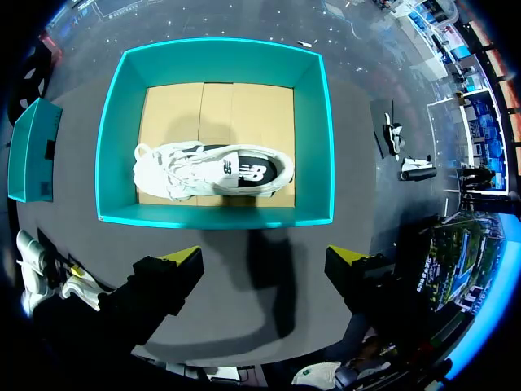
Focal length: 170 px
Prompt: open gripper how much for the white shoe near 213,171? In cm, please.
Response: Around 7.1 cm across.

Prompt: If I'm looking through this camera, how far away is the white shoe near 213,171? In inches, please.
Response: Estimated at 9.7 in.

